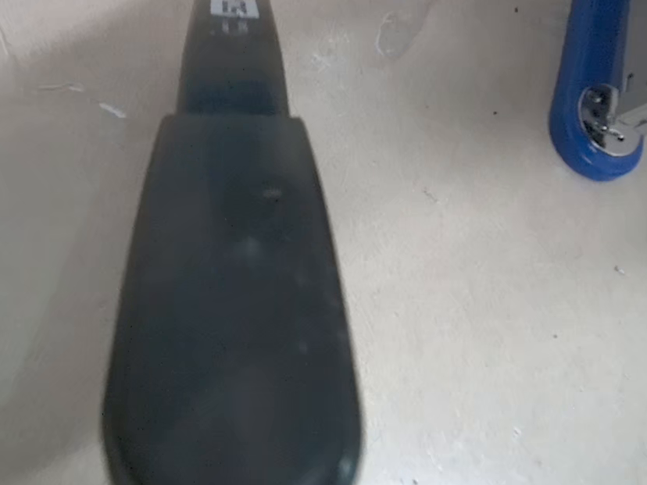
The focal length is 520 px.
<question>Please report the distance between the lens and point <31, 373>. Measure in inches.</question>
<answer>The range from the camera to point <31, 373> is 5.7 inches.</answer>
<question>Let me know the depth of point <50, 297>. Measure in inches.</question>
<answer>The distance from the camera to point <50, 297> is 5.9 inches.</answer>
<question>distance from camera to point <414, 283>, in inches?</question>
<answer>Point <414, 283> is at a depth of 7.7 inches.</answer>
